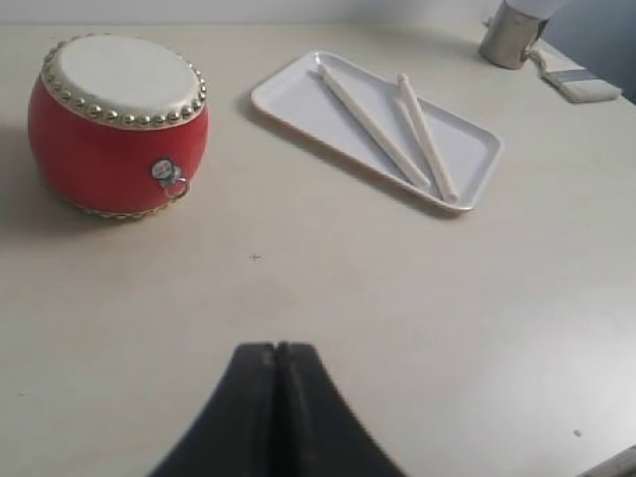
**Question:** Planning a pinch grasp on the red drum: how wide is it?
**Answer:** 5.1 inches

**Question:** Tell me the distance from the viewpoint to the paintbrush.
**Answer:** 37.9 inches

**Question:** What's the camera depth reading for the white tray?
**Answer:** 28.9 inches

**Question:** How far away from the viewer does the metal cup sit?
**Answer:** 36.1 inches

**Question:** If you stretched a string from the white tray at pixel x=290, y=106 straight to the red drum at pixel x=120, y=122, how long would it be?
**Answer:** 11.7 inches

